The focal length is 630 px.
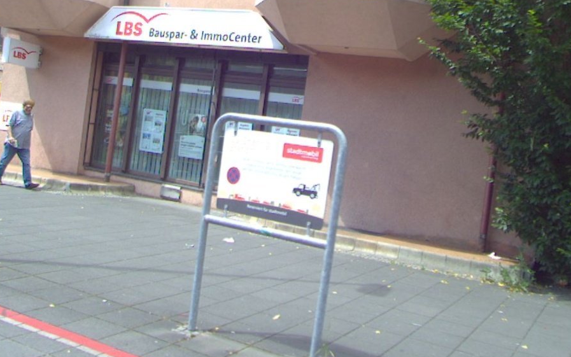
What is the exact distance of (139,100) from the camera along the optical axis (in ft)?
42.5

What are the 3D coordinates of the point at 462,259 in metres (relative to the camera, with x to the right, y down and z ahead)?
(2.41, 1.06, 8.66)

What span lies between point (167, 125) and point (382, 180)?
15.2 ft

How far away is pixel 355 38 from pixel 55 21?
246 inches

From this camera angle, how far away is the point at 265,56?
11.3 m

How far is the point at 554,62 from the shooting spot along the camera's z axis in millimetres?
6684

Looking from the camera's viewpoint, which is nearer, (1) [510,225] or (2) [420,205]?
(1) [510,225]

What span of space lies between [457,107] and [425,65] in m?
0.82

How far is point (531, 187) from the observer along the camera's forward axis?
7727 mm

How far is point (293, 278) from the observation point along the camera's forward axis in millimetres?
7010

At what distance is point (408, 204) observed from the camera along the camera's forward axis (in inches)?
397

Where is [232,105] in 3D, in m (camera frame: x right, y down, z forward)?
(-1.04, -1.38, 12.29)

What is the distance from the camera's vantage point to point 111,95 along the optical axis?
13.7 m

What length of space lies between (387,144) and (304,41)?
208 centimetres

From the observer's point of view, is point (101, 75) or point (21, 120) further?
point (101, 75)

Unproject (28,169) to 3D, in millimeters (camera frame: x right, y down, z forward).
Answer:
(-4836, -162, 11674)

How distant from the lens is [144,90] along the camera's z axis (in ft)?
43.6

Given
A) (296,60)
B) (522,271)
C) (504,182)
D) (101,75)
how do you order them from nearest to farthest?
(522,271) < (504,182) < (296,60) < (101,75)

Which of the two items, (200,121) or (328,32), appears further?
(200,121)

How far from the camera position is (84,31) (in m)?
12.6

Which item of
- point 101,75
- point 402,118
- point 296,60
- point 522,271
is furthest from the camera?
point 101,75

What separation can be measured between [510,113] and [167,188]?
682 cm

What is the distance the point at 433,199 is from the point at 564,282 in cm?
226
